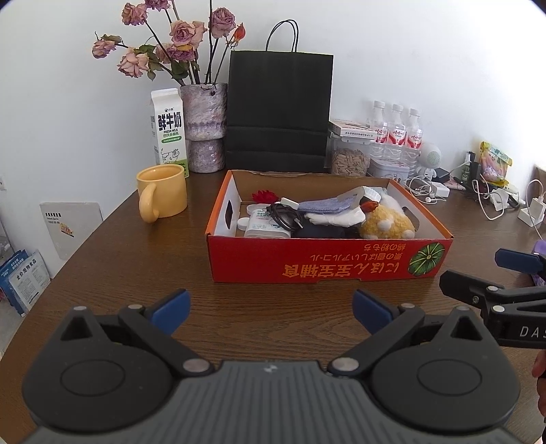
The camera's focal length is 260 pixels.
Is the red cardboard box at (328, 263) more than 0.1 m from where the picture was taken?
yes
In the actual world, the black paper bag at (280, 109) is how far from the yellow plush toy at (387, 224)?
Just about 0.40 m.
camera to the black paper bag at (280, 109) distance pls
0.58 m, roughly.
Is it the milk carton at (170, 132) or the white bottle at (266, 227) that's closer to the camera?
Should be the white bottle.
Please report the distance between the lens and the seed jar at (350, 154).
Estimated at 0.62 m.
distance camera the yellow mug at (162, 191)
Approximately 0.42 m.
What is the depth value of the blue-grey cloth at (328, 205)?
I'd say 0.36 m.
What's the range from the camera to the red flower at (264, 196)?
Around 0.45 m.
